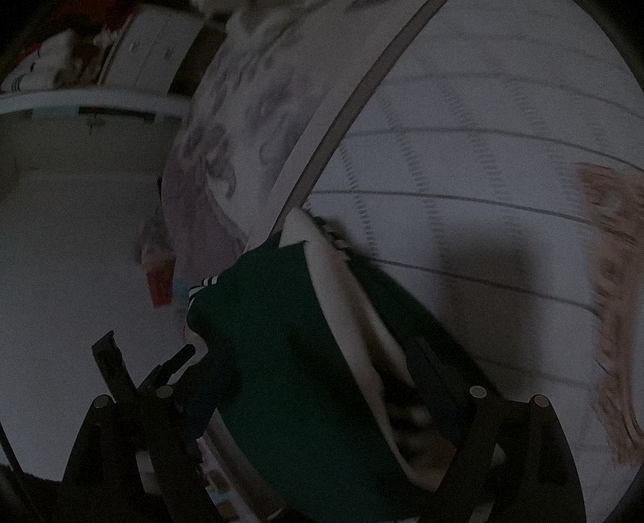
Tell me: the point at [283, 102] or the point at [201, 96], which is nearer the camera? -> When the point at [283, 102] and the point at [201, 96] are compared by distance to the camera, the closer is the point at [283, 102].
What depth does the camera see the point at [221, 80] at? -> The distance between the lens and the point at [221, 80] is 20.2 inches.
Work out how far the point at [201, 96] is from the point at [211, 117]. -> The Euclidean distance from the point at [201, 96] to the point at [211, 117] measures 5.8 inches.
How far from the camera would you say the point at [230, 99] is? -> From the viewpoint of this photo, the point at [230, 99] is 19.4 inches away.
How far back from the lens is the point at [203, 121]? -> The distance between the lens and the point at [203, 121] is 22.7 inches.
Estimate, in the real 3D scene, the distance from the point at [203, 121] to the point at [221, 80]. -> A string stretched from the point at [203, 121] to the point at [221, 80] would measure 5.4 inches.
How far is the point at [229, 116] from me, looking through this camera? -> The z-distance from the camera to the point at [229, 116] is 19.5 inches.
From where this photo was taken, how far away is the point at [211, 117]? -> The point at [211, 117] sits 21.6 inches from the camera.
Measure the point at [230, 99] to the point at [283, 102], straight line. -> A straight line from the point at [230, 99] to the point at [283, 102] would be 9.1 inches long.
